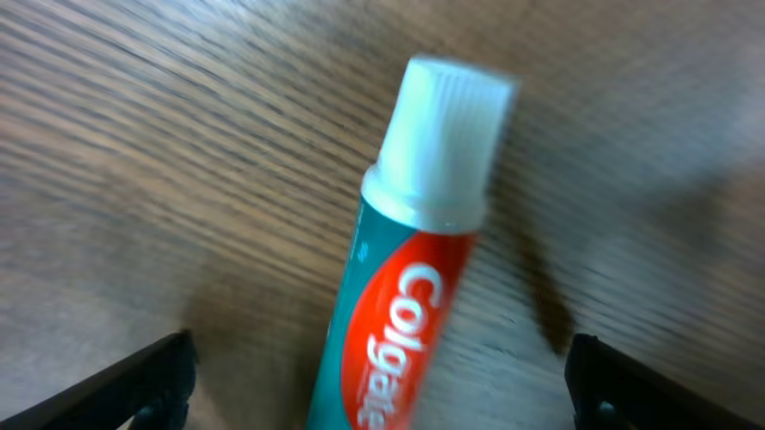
**Question:** Depth estimate for the Colgate toothpaste tube at pixel <423, 185>, please. Answer in m. Leave out the unit.
**Answer:** 0.059

**Question:** The Colgate toothpaste tube at pixel <423, 185>: lateral and vertical shift needed to align the TCP (m)?
**Answer:** right: 0.007, up: 0.051

